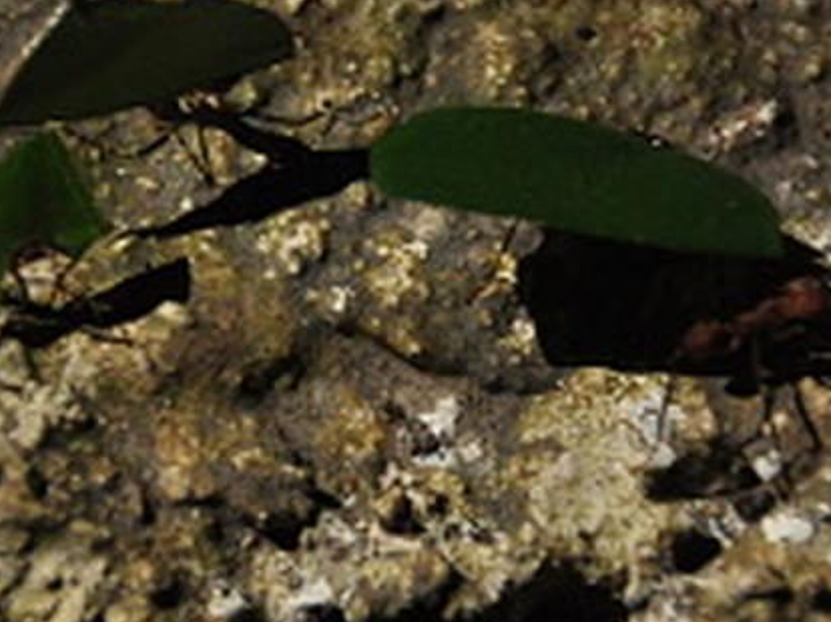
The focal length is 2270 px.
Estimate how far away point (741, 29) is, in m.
0.115
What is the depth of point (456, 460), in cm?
10.4
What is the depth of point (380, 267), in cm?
10.8
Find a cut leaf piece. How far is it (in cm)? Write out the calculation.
Pixel: (575, 179)
Edge pixels: (378, 141), (773, 219)
Apparent span = √((773 − 378)² + (219 − 141)²) = 403 px
Real span ≈ 1.8 cm
Distance from the camera = focal length × real span ÷ apparent span = 2270 × 1.8 ÷ 403 = 10.1 cm
